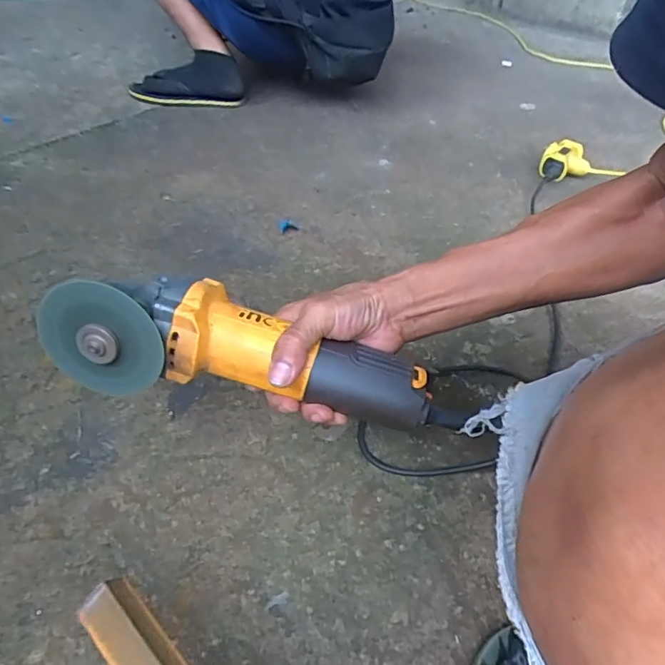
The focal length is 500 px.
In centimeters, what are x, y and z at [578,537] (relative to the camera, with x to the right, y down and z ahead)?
(4.8, 4.0, 9.9)

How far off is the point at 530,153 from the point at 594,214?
2.527ft

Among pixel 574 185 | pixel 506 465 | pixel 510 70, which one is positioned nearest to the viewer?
pixel 506 465

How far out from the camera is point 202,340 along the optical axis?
14.26 inches

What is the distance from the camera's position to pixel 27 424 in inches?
21.10

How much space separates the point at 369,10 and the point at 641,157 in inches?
25.39

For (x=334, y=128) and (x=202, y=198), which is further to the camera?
(x=334, y=128)

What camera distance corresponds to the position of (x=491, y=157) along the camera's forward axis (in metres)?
1.035

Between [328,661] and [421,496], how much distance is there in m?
0.166

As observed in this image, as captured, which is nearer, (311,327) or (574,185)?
(311,327)

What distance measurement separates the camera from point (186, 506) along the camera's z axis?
479mm

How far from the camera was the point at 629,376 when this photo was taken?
0.105 meters

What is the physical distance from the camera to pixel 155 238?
0.766 m

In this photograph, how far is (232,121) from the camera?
3.543 ft

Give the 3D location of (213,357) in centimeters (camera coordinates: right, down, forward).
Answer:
(-8.8, 1.9, 37.1)

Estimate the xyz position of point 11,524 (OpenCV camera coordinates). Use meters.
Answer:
(-0.295, 0.176, 0.461)

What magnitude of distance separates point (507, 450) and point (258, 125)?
105.6cm

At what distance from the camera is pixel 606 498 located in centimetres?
9.5

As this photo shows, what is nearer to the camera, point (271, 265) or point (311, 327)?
point (311, 327)

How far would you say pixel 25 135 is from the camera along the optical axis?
0.983 m

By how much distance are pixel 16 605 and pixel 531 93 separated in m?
1.458

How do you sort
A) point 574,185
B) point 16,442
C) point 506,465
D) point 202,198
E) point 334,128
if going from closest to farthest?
point 506,465 < point 16,442 < point 202,198 < point 574,185 < point 334,128

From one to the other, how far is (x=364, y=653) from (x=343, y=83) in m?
1.029
